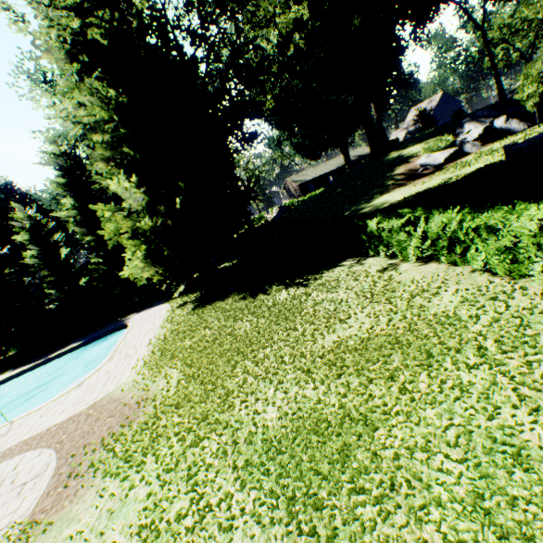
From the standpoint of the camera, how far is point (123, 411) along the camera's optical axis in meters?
9.36

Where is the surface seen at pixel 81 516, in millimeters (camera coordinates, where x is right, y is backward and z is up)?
(-3780, -5992, -4867)

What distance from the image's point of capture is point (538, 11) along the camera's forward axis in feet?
175

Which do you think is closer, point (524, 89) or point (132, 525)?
point (132, 525)

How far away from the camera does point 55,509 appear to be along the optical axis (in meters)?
6.50

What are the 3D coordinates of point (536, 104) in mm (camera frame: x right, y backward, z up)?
(20887, -22881, 13167)

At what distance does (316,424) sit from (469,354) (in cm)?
329

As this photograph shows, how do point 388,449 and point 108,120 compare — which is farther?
point 108,120

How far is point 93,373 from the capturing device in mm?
13976

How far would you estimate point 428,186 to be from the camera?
19851 mm

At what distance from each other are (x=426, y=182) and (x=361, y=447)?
2114 centimetres

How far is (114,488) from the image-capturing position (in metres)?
6.34

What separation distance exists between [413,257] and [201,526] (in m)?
9.65

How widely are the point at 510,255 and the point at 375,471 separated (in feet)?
19.8

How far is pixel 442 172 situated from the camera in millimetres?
22253

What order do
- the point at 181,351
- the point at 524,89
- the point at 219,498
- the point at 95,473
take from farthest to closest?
the point at 524,89 > the point at 181,351 > the point at 95,473 > the point at 219,498

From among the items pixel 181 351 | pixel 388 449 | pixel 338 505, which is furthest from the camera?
pixel 181 351

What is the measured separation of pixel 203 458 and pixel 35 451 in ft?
22.8

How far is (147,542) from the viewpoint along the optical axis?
4822mm

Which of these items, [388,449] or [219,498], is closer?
[388,449]

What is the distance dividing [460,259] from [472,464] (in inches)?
265

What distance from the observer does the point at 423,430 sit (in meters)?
4.69

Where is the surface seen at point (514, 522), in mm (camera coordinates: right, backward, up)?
(2676, -3236, -2753)
